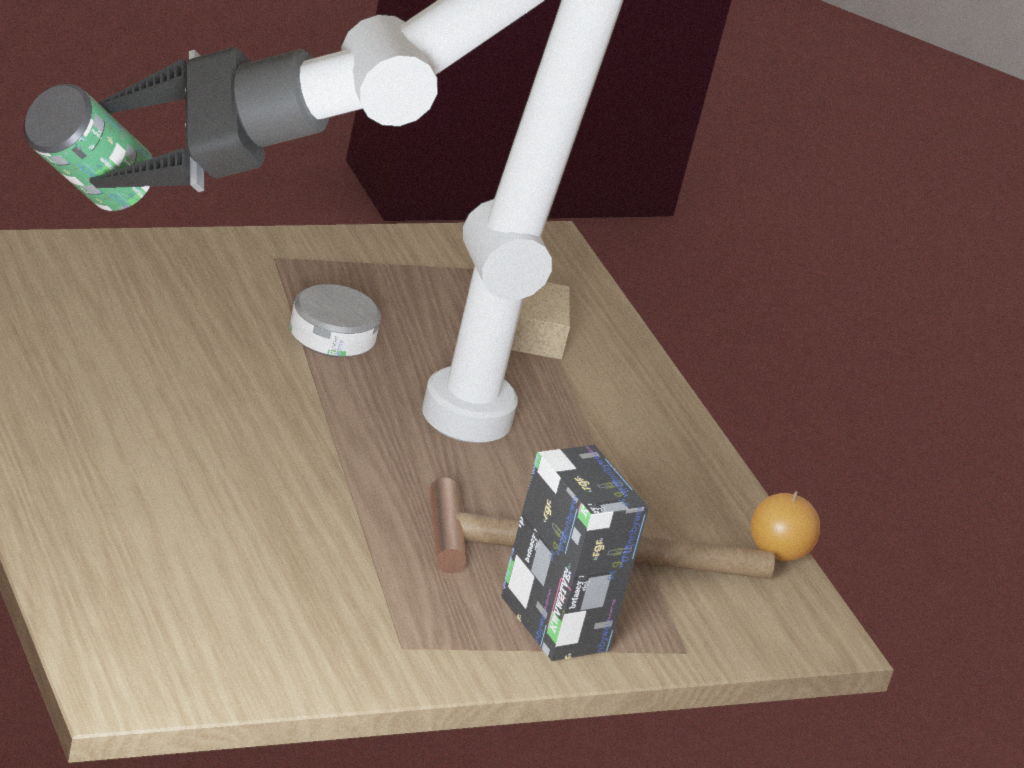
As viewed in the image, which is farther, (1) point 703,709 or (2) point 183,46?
(2) point 183,46

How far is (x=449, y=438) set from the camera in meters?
3.005

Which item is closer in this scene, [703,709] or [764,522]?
[764,522]

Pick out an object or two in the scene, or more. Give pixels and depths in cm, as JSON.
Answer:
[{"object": "can", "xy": [335, 320], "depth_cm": 307.2}]

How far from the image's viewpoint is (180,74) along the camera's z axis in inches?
108.19

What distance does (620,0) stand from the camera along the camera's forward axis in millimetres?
2798

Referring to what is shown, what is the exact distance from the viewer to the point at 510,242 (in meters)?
2.892

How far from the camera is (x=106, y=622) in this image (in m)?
2.665

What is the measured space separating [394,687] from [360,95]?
0.493m

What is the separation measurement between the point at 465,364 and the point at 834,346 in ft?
5.976

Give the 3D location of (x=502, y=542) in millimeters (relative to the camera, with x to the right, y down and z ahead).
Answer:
(-9, 142, 2862)

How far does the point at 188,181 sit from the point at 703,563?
0.584 metres

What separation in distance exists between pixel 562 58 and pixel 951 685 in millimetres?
1507

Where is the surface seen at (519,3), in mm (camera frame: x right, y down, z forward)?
(6, -322, 2703)

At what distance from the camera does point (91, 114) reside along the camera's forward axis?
2.706 metres

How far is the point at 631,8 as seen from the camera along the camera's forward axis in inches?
185.18

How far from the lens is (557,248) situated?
132.14 inches

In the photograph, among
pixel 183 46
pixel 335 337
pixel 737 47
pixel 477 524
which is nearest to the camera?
pixel 477 524
